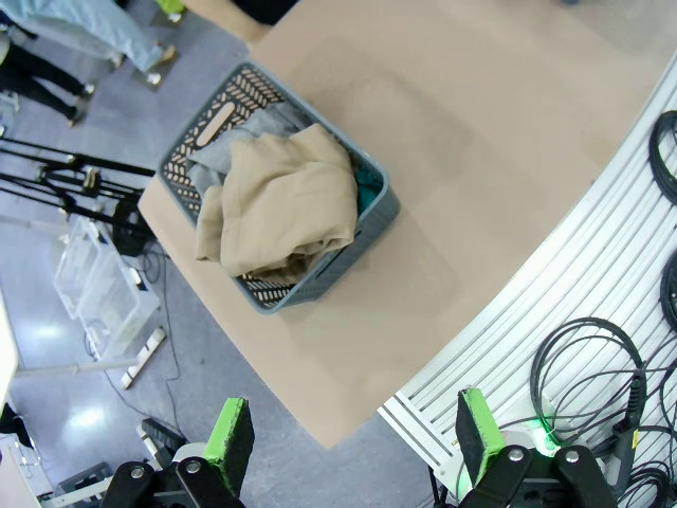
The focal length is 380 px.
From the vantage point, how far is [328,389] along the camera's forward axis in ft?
1.759

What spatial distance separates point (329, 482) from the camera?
119.1 centimetres

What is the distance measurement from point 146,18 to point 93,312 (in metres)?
2.044

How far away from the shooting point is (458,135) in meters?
0.503

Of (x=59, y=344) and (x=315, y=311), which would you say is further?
(x=59, y=344)

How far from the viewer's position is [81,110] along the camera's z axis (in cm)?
228.5

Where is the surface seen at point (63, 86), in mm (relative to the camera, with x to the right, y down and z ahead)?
(-1948, -1218, 2038)

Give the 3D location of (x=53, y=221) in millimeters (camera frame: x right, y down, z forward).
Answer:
(-1785, -224, 1939)

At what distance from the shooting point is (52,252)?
1.992 meters

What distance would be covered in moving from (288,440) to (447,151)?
3.750ft

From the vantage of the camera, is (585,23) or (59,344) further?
(59,344)

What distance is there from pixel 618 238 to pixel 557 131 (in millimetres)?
222

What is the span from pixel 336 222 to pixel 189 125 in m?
0.307

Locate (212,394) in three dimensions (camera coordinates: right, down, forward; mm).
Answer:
(-490, 535, 1382)

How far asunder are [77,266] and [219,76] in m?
1.208

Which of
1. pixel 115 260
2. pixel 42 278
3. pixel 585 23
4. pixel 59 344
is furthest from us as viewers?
pixel 42 278

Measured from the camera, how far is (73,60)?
2455mm

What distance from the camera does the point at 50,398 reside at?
1842 millimetres

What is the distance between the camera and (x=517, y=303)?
1.746 feet

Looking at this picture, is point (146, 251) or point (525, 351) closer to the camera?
point (525, 351)

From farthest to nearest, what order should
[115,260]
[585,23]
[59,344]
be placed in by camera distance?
[59,344] → [115,260] → [585,23]

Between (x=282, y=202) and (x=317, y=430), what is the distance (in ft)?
1.128

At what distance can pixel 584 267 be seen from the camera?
52.1 cm
